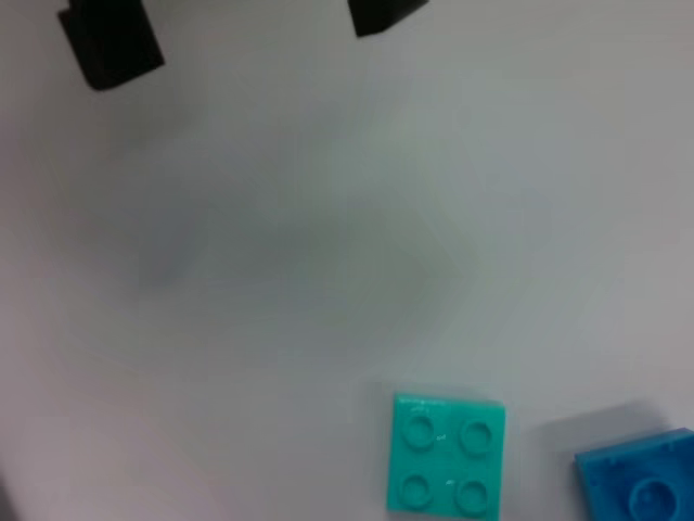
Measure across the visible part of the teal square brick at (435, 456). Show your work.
True size ≈ 3.1 cm
Endpoints: (390, 453), (502, 461)
Size in the image = √((502 - 390)² + (461 - 453)²) = 112 px
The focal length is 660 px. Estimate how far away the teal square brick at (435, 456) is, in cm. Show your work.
Distance from the camera = focal length · true size / size in the image = 660 · 3.1 / 112 = 18.3 cm
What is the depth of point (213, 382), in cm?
20.1
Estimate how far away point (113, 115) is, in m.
0.21
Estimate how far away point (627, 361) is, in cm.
18.7
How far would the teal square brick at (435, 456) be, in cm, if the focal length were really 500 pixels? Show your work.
Distance from the camera = focal length · true size / size in the image = 500 · 3.1 / 112 = 13.8 cm
